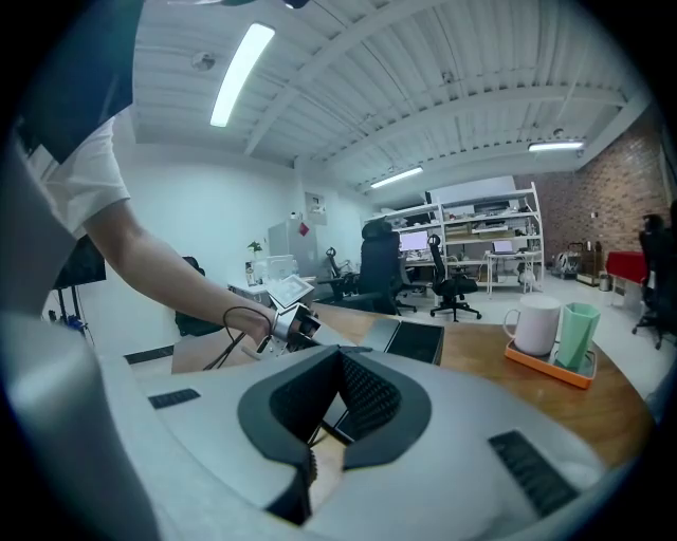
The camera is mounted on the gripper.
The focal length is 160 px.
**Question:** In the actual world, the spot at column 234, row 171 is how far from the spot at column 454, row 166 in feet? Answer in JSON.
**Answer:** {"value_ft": 14.2}

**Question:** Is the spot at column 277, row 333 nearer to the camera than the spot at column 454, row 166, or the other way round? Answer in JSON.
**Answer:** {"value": "spot at column 277, row 333"}

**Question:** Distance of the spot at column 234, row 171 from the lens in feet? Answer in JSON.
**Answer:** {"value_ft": 6.5}

